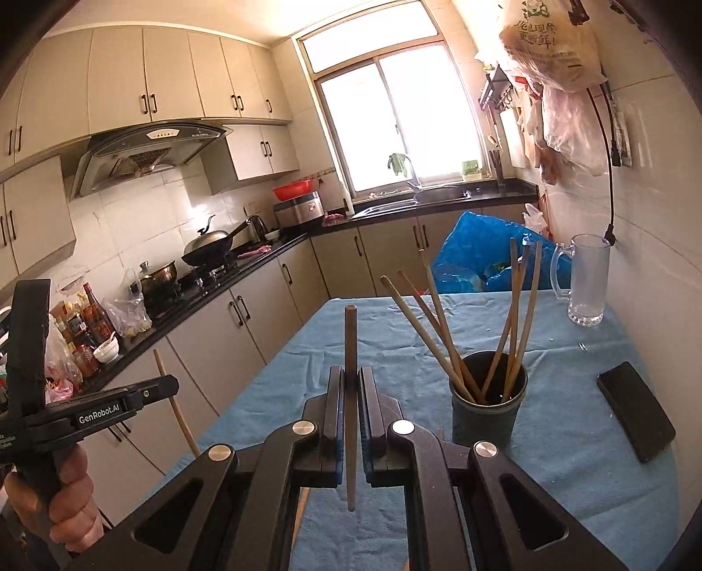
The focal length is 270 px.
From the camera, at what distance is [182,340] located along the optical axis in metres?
0.928

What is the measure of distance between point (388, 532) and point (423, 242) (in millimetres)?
1452

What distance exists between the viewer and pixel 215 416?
1021 millimetres

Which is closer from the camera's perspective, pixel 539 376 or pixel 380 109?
pixel 539 376

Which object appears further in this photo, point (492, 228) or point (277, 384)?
point (492, 228)

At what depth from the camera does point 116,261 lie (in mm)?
1040

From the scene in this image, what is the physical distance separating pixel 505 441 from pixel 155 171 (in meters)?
1.925

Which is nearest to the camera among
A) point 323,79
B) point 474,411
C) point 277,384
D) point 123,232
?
point 474,411

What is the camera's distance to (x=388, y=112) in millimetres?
1672

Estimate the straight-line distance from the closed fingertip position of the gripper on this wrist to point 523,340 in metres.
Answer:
0.193

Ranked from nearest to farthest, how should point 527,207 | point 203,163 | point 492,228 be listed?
point 492,228 → point 527,207 → point 203,163

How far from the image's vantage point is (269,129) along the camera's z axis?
67.76 inches

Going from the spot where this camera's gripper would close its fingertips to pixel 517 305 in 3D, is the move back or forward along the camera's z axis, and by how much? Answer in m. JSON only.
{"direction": "forward", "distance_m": 0.107}

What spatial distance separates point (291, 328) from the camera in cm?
156.1

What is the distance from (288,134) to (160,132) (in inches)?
52.65

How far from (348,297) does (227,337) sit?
3.113ft

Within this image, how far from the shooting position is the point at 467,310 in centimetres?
51.6

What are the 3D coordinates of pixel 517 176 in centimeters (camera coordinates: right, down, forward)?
(115.5, -86.1, 140.3)

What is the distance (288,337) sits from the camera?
1.523 m

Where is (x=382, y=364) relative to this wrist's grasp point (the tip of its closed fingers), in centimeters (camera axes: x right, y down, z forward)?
(6.1, 6.6, 32.0)

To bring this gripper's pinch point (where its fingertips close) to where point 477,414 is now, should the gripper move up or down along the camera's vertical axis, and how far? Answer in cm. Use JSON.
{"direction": "down", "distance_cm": 6.4}

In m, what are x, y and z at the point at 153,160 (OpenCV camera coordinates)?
(-1.022, -0.761, 1.006)

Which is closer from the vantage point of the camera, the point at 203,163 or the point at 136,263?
the point at 136,263

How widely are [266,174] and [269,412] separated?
1777mm

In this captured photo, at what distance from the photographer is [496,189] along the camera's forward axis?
1.433 metres

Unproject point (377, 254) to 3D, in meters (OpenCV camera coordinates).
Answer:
(0.189, -0.301, 1.624)

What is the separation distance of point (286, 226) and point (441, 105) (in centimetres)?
146.5
